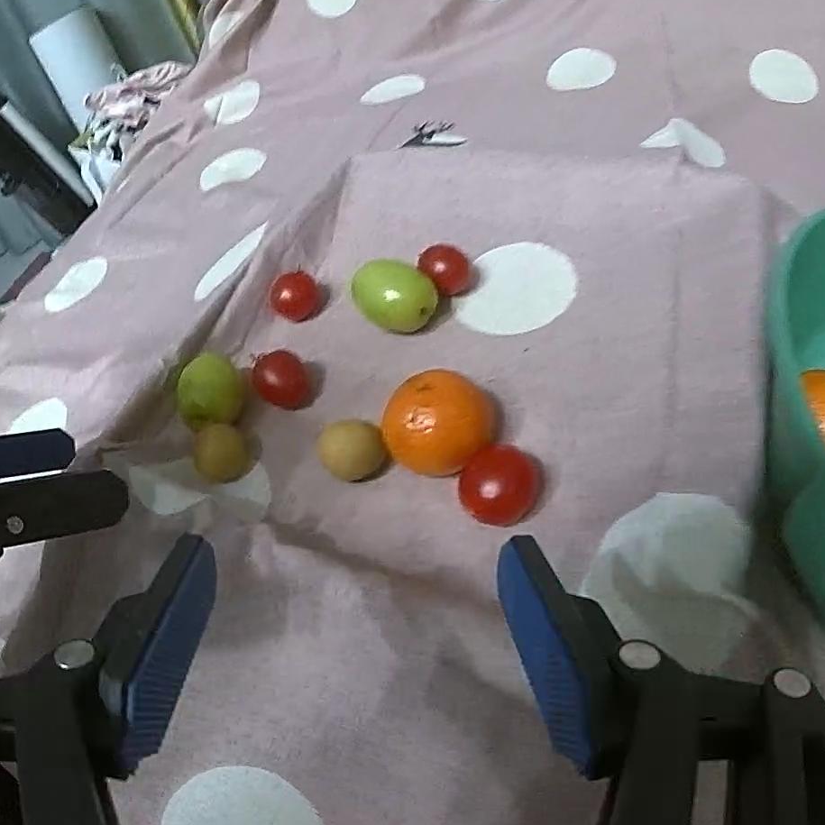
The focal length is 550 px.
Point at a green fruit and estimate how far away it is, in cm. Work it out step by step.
Pixel: (392, 294)
Edge pixels: (360, 267), (426, 322)
Size in pixels = sqrt((426 - 360)^2 + (322 - 267)^2) = 86 px
Real size: about 4.5 cm
Distance from the camera = focal length * real size / size in pixels = 550 * 4.5 / 86 = 28.8 cm
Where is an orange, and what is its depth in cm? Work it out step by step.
Pixel: (437, 420)
Edge pixels: (398, 462), (474, 385)
Size in pixels = sqrt((474 - 398)^2 + (462 - 385)^2) = 108 px
Real size: about 4.1 cm
Distance from the camera = focal length * real size / size in pixels = 550 * 4.1 / 108 = 20.9 cm
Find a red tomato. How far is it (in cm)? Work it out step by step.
Pixel: (502, 477)
Edge pixels: (471, 514), (529, 456)
Size in pixels = sqrt((529 - 471)^2 + (514 - 456)^2) = 82 px
Real size: about 3.0 cm
Distance from the camera = focal length * real size / size in pixels = 550 * 3.0 / 82 = 20.1 cm
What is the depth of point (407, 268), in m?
0.274
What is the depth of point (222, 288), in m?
0.313
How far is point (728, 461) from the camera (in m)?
0.155
